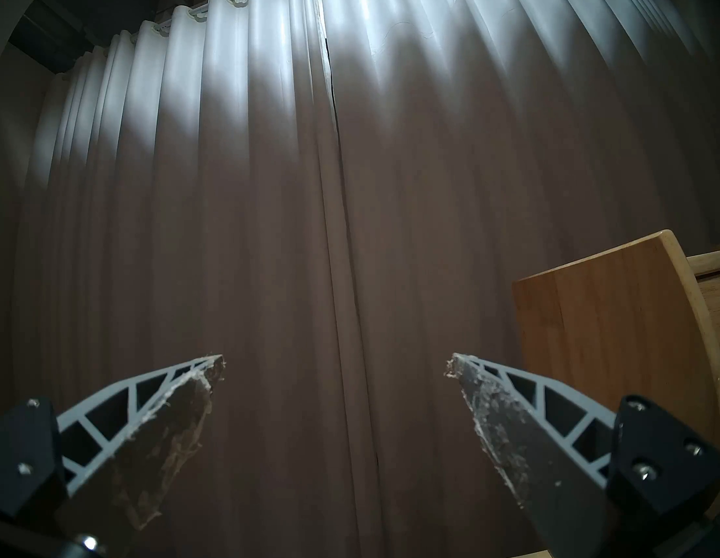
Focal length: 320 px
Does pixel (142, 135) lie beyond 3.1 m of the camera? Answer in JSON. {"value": false}
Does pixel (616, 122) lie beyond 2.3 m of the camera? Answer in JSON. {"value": false}
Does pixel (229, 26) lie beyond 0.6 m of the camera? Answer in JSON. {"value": true}
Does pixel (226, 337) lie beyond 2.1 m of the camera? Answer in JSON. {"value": false}
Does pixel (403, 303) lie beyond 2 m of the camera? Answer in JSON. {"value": false}
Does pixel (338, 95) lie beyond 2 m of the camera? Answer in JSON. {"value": false}
